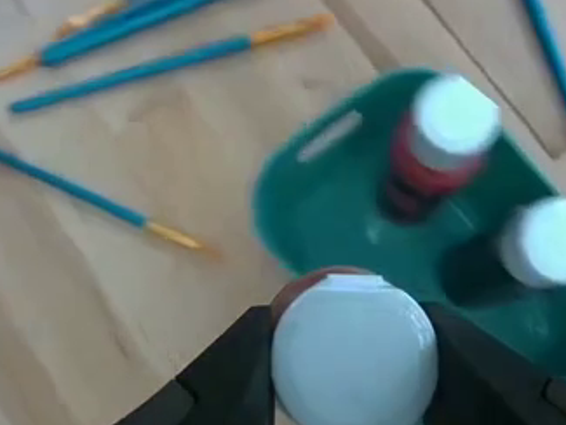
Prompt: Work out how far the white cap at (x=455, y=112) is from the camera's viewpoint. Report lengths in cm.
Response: 18.4 cm

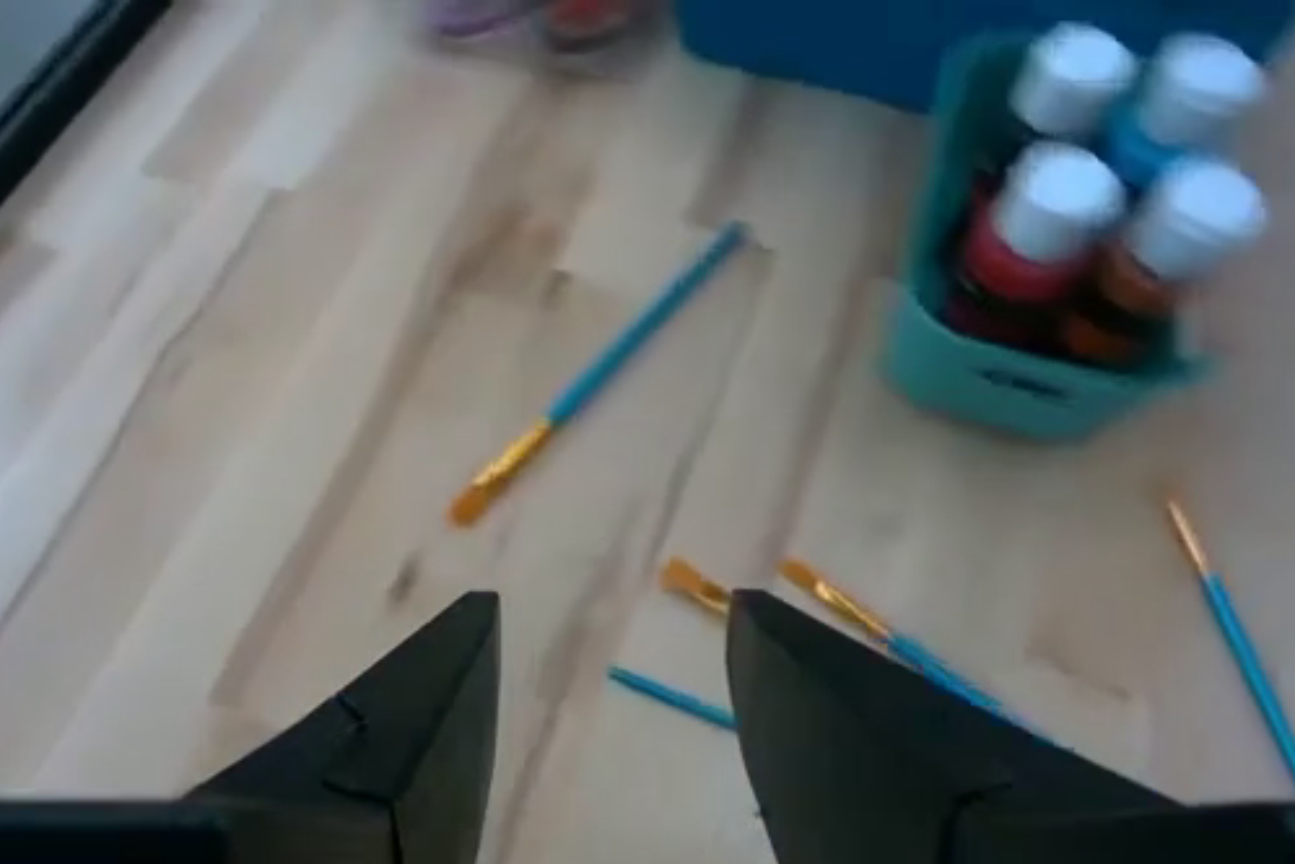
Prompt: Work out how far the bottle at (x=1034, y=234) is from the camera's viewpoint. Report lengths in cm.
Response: 25.7 cm

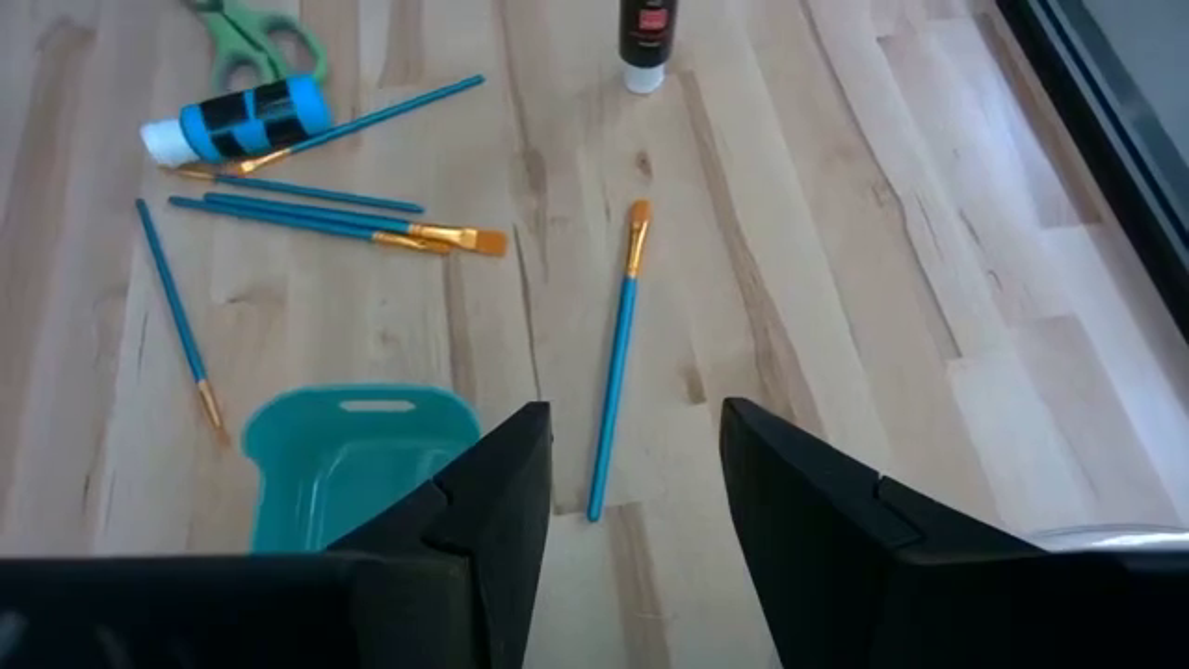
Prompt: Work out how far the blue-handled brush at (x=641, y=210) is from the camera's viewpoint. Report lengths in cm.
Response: 36.0 cm

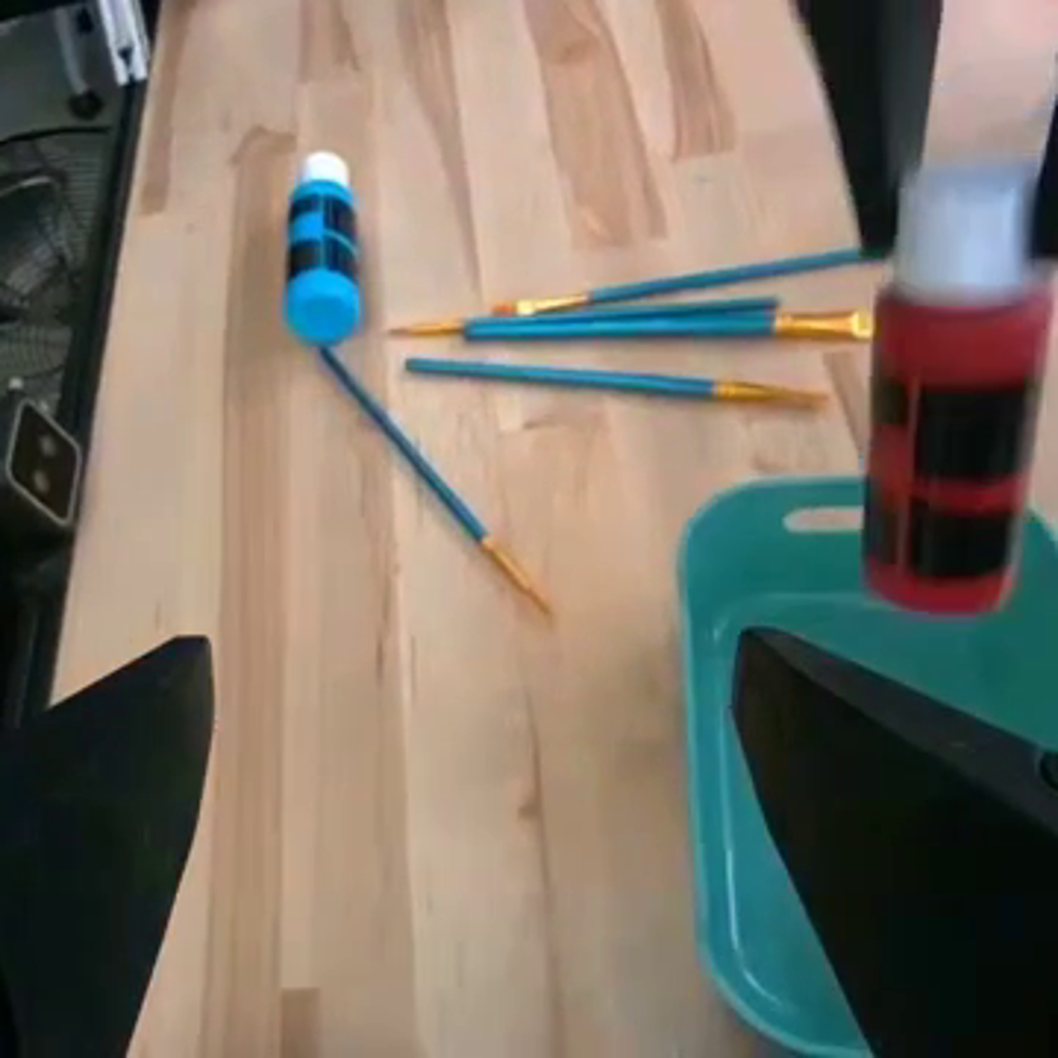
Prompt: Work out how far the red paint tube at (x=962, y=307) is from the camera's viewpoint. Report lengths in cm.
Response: 18.7 cm

